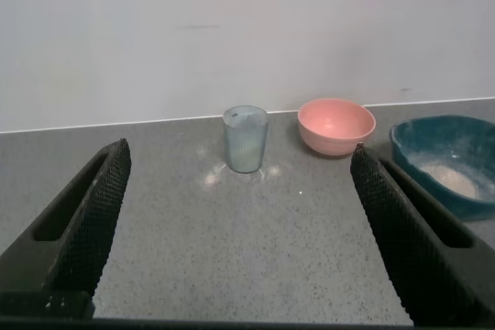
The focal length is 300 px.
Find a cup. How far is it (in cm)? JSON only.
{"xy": [245, 138], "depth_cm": 50.5}
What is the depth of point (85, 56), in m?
0.645
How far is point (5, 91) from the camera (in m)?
0.687
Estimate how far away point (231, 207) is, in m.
0.521
